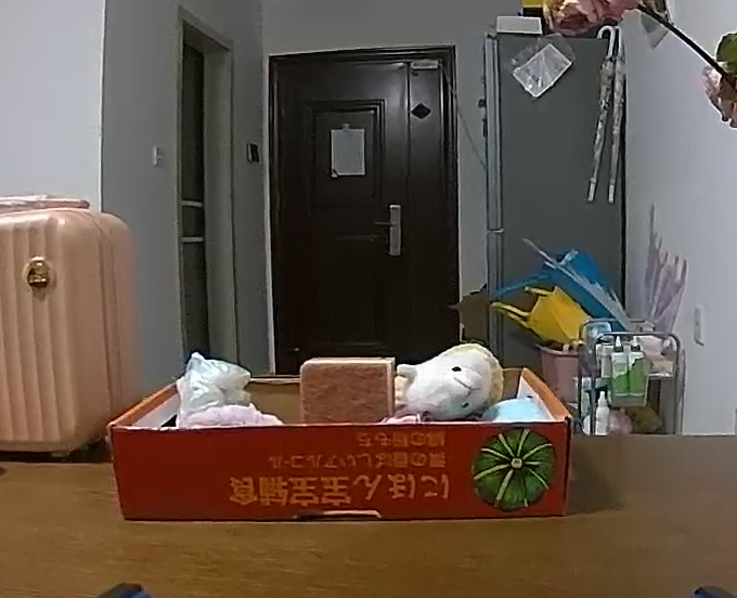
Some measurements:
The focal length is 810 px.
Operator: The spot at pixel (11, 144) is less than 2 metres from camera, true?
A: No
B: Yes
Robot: A
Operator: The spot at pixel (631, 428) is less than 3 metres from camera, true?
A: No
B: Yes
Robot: B
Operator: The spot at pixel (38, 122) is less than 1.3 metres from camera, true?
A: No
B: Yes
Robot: A
